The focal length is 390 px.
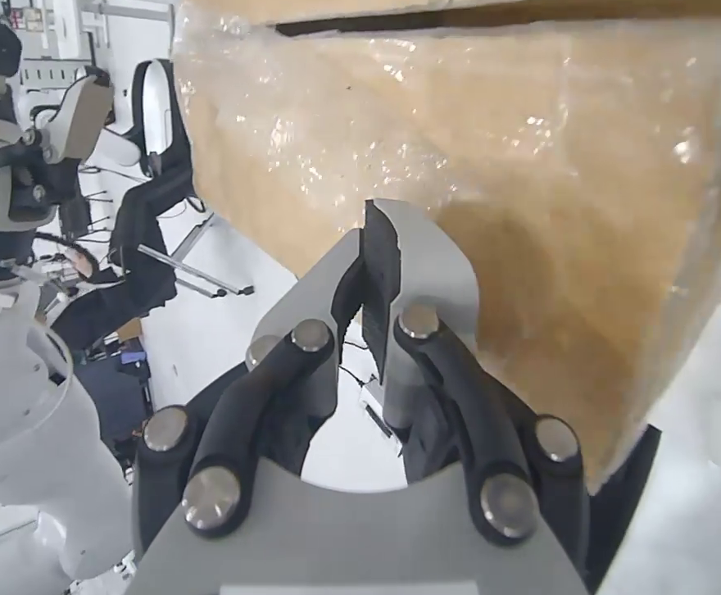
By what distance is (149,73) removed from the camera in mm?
1805

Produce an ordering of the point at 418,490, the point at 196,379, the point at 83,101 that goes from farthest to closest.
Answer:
the point at 196,379 > the point at 83,101 > the point at 418,490

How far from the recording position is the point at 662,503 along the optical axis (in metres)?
0.550

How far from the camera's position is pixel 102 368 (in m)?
4.405

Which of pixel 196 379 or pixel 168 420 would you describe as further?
pixel 196 379

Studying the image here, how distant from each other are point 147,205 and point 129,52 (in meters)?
2.103

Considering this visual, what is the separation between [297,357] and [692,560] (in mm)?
747

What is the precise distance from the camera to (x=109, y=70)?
3523mm

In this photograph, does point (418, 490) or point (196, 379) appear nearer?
point (418, 490)

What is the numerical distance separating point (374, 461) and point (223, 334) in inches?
58.75

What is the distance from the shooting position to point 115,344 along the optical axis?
4.553 m

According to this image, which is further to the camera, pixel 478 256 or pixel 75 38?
pixel 75 38

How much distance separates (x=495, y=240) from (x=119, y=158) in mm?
2311

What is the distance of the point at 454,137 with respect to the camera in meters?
0.111

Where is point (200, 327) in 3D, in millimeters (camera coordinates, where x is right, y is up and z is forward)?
(-1248, -226, 3129)

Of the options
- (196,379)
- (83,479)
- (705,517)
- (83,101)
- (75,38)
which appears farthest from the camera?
(196,379)

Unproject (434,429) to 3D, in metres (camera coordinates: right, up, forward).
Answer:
(0.014, -0.026, 0.083)

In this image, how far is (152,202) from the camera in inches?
72.63

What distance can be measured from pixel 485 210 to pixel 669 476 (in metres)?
0.630

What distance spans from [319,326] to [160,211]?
211.9 centimetres

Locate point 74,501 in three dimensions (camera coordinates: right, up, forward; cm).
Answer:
(-27.9, -19.9, 40.5)

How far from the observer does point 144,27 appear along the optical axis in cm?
252.6

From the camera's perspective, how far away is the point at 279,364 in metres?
0.081
